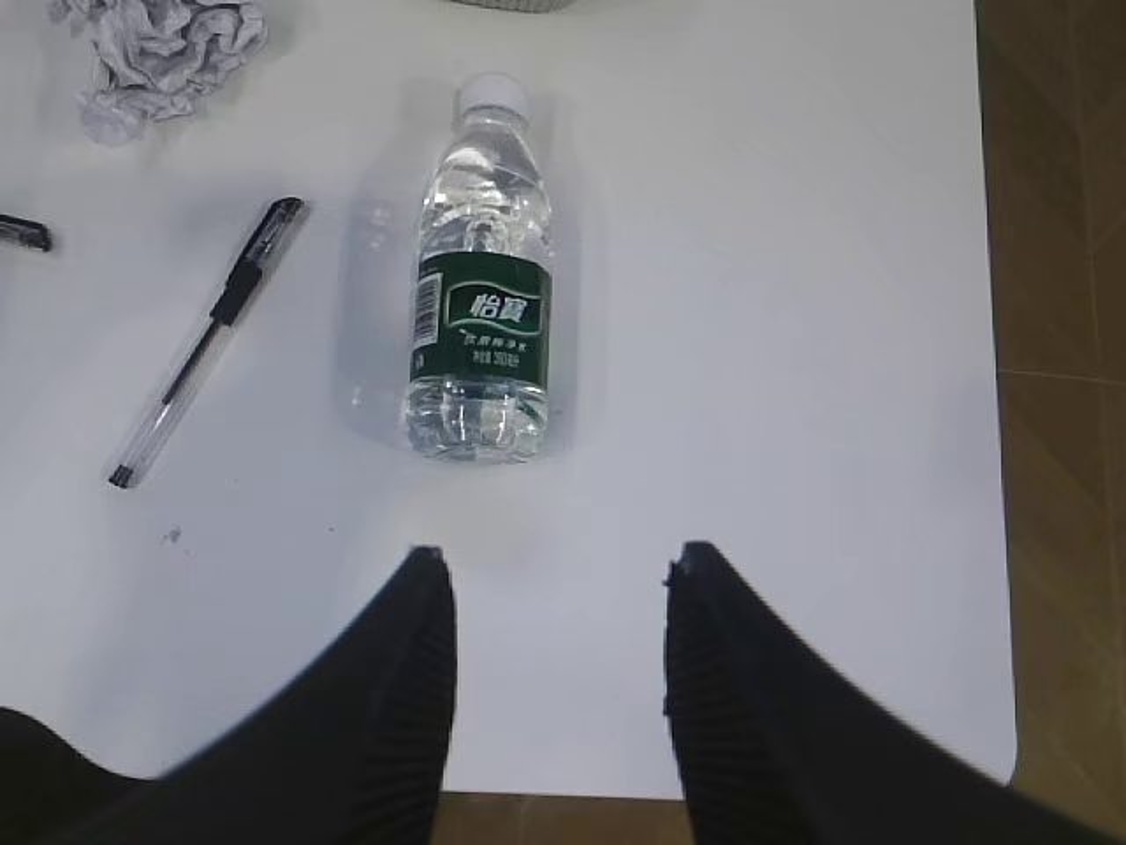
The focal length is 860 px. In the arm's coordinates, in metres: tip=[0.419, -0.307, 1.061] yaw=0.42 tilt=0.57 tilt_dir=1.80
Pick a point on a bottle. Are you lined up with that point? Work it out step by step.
Bottle: at (475, 405)
Where the gripper would land: (471, 526)
Gap right in the image ≈ -0.001 m
Gap up in the image ≈ 0.050 m
Image right, in the arm's axes = (cos(yaw), sin(yaw)) = (cos(0.42), sin(0.42)) = (0.913, 0.408)
Image up, in the arm's axes = (-sin(yaw), cos(yaw)) = (-0.408, 0.913)
Move = gap right × image right + gap up × image up = -0.001 × (0.913, 0.408) + 0.050 × (-0.408, 0.913) = (-0.021, 0.045) m
Goal = tip + move = (0.419, -0.307) + (-0.021, 0.045) = (0.398, -0.262) m
Distance to move = √((-0.021)² + 0.045²) = 0.050 m
Lined up (within 0.02 m)? 0.050 ≥ 0.02, so no
